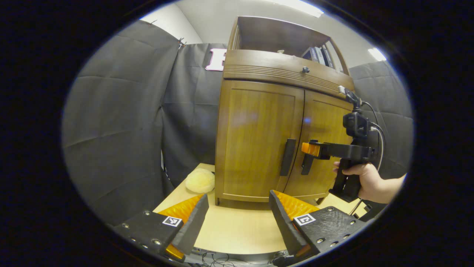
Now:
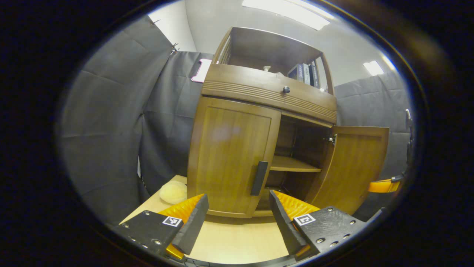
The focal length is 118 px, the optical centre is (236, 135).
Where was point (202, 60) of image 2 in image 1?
[213, 50]
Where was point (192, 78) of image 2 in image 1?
[207, 67]
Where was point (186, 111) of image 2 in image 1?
[203, 97]
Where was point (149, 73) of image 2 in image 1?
[163, 68]
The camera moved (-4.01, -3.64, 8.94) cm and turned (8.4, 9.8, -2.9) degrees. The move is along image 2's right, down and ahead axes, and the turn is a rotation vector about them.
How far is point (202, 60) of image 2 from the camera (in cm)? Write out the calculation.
In image 1: (213, 50)
Lens distortion: too large to triangulate
Depth by eye ~ 94.0 cm
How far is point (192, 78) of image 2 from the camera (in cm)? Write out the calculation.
In image 1: (207, 67)
Lens distortion: too large to triangulate
Depth by eye ~ 91.6 cm
